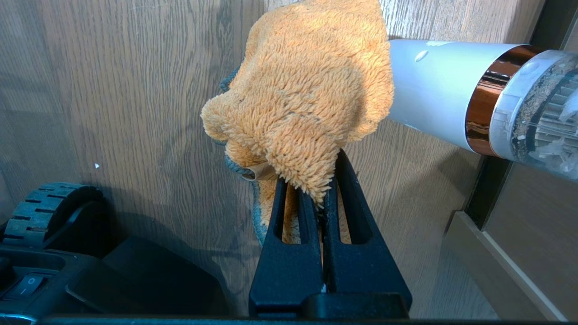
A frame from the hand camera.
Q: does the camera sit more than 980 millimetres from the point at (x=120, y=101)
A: No.
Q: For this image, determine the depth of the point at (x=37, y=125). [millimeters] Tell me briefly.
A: The camera is separated from the point at (x=37, y=125) by 421 millimetres.
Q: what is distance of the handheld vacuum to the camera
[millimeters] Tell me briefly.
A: The handheld vacuum sits 175 millimetres from the camera.
